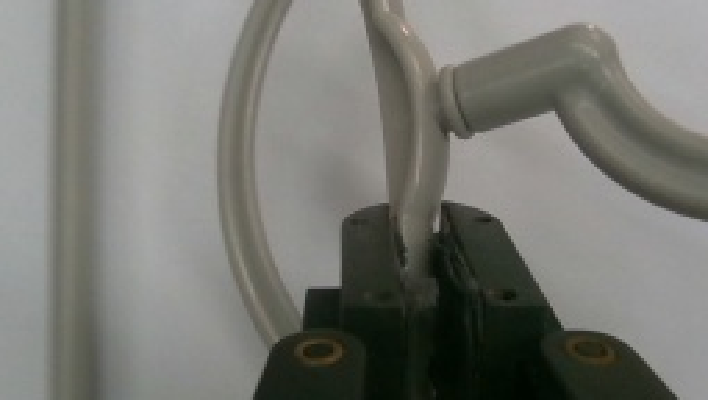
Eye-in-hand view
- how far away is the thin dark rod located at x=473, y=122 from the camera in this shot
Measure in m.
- Thin dark rod not found.
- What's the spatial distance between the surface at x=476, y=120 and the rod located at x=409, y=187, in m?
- 0.016 meters.
